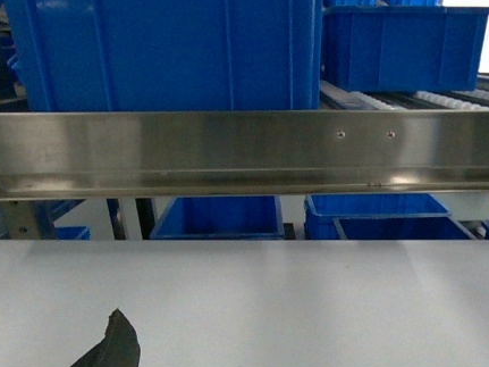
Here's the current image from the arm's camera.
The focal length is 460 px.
Question: In 3D, how far are the fingertips from the steel rail at (293, 152), in cm? No need to be exact.
Answer: 44

